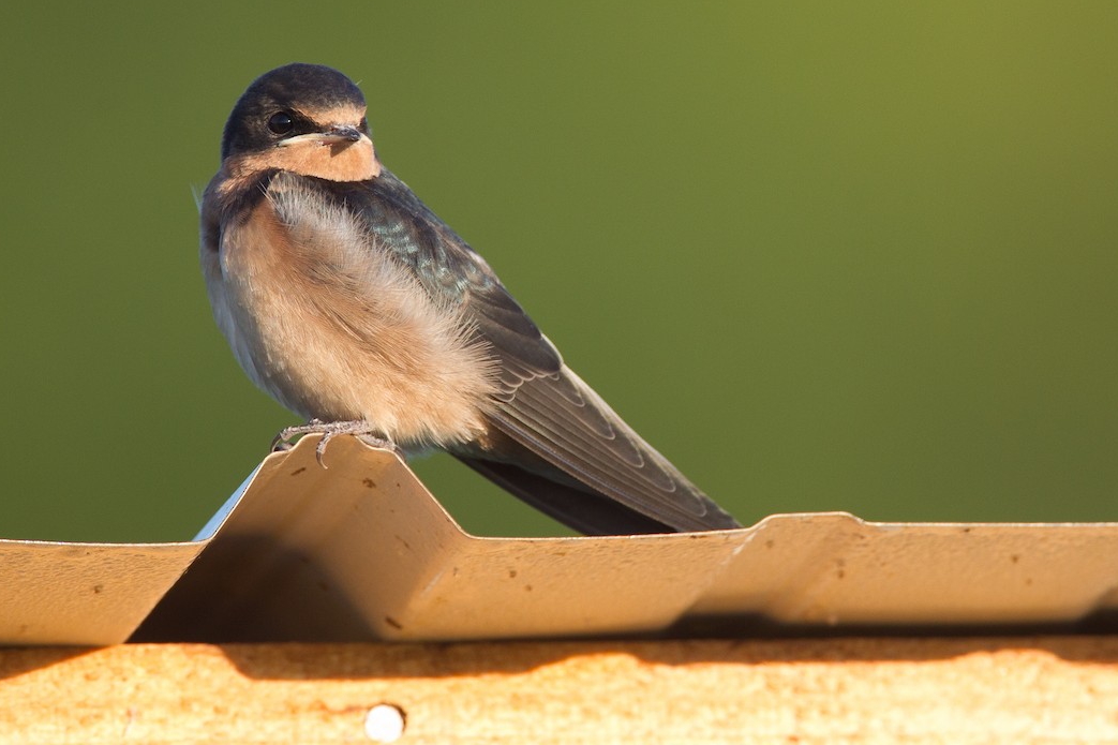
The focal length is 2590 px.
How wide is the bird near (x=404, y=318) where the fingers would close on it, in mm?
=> 58
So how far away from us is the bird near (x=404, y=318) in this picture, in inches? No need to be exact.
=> 22
